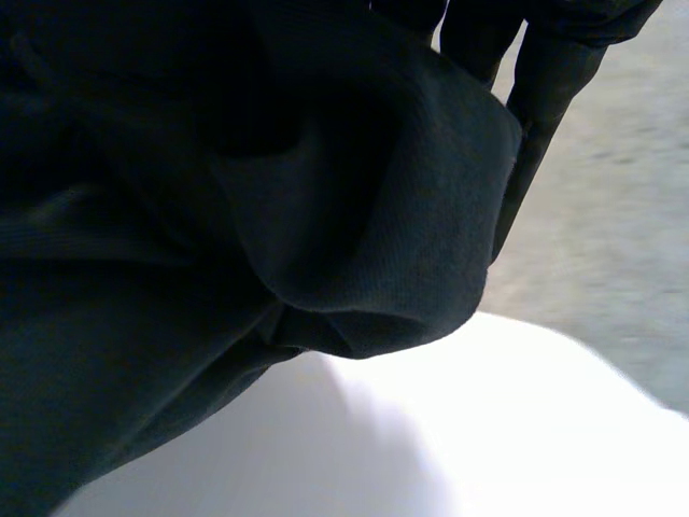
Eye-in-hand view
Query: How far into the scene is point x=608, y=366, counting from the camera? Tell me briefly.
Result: The range from the camera to point x=608, y=366 is 53.4 cm.
